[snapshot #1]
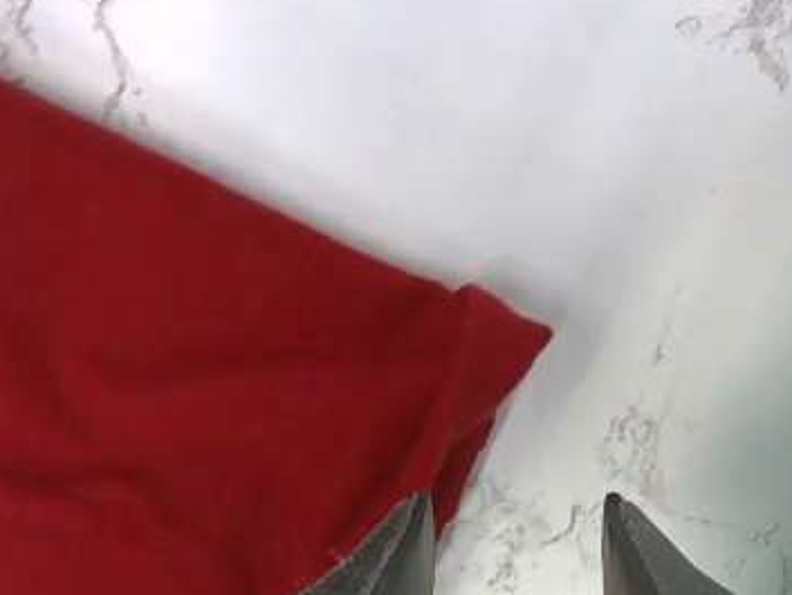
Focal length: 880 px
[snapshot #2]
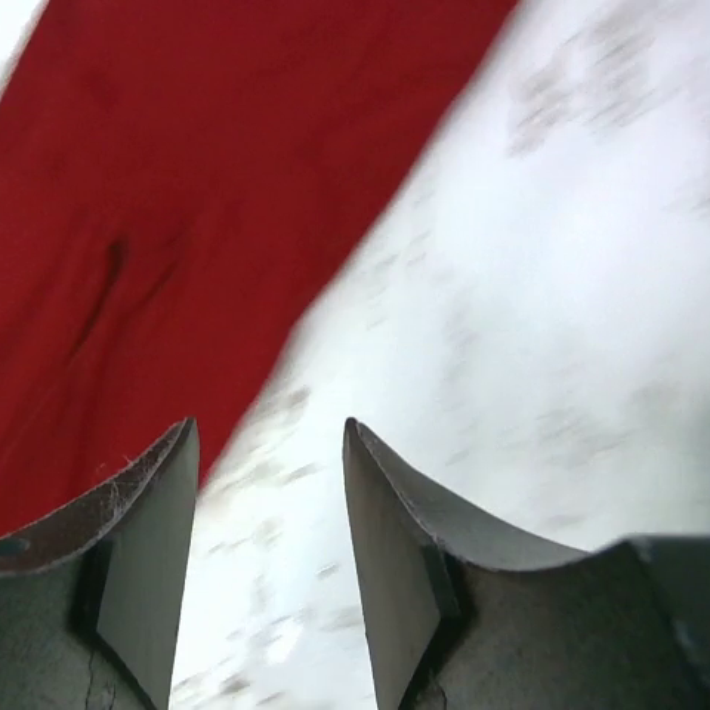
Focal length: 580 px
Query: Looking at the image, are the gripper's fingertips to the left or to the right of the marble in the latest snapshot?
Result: left
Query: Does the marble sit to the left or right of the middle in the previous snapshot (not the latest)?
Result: right
